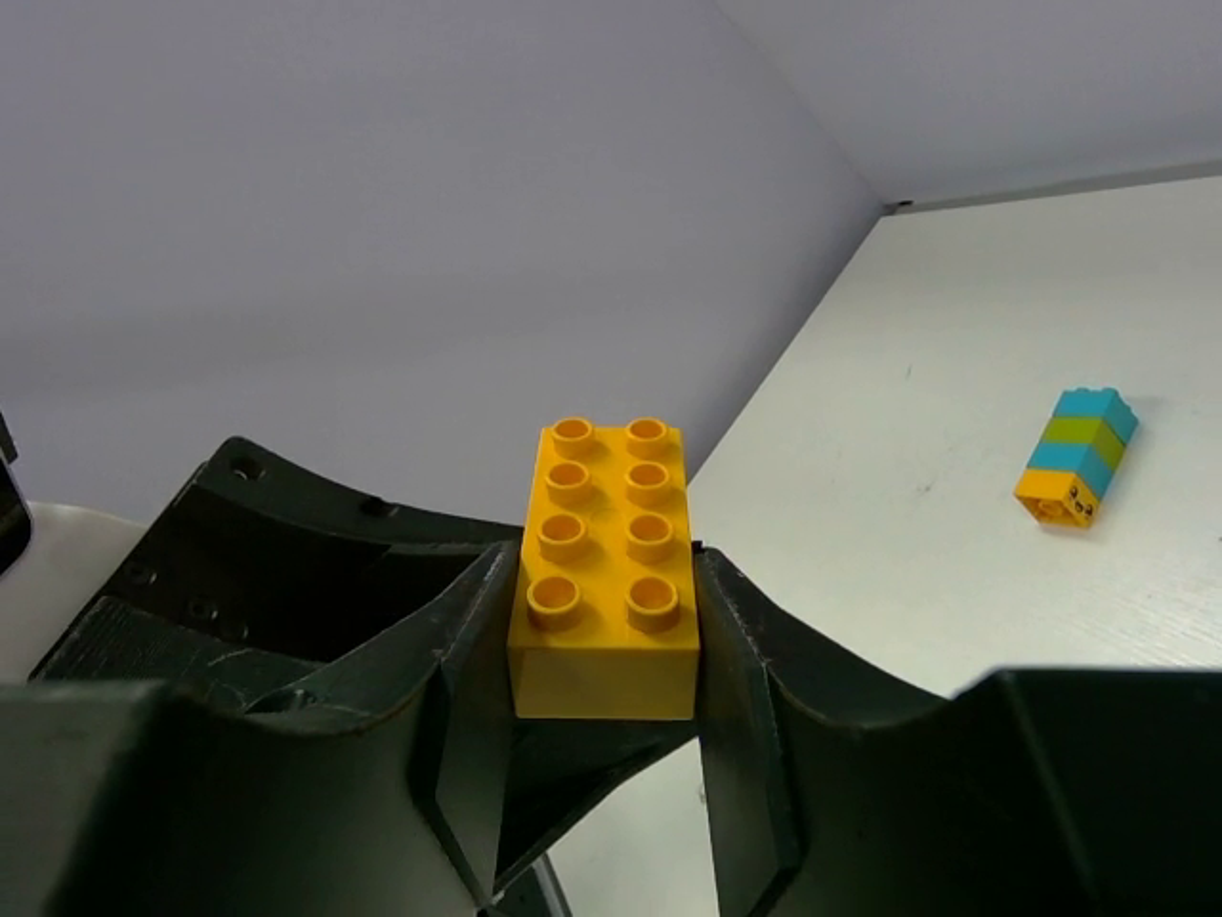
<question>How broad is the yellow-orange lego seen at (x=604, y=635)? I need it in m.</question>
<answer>0.030</answer>
